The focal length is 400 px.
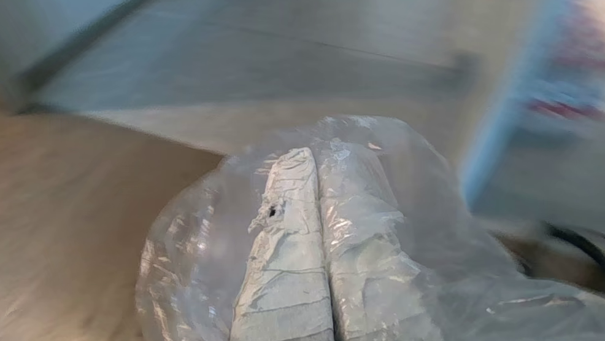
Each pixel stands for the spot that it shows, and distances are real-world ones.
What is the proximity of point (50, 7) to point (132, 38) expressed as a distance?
0.281 m

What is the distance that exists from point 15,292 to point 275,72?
3.041 feet

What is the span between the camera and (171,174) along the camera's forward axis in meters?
0.995

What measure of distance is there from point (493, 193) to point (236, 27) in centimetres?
105.6

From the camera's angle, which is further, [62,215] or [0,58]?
[0,58]

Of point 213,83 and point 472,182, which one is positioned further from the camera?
point 213,83

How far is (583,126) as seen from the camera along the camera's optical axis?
1114mm

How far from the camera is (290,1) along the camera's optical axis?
163.6cm

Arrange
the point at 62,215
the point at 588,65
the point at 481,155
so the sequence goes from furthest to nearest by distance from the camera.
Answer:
the point at 588,65, the point at 62,215, the point at 481,155

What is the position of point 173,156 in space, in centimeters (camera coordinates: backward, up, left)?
(-103.9, 3.7, 34.6)

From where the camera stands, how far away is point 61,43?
4.180 ft

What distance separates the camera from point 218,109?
117.1cm

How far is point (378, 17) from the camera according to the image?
1552mm

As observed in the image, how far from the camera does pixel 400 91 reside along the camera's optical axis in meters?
1.238

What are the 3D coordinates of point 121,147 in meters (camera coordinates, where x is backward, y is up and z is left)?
(-1.056, 0.062, 0.498)

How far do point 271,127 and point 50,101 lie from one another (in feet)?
2.305

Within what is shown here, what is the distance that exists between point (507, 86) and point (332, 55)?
78.9 centimetres

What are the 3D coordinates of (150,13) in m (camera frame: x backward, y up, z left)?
(-1.555, 0.623, 0.611)

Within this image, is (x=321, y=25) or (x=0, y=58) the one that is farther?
(x=321, y=25)

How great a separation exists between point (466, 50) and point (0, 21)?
145.4cm

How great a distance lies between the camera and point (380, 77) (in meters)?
1.291

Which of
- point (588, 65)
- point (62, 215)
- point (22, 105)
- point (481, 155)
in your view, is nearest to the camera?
point (481, 155)

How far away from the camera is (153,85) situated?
4.087 ft
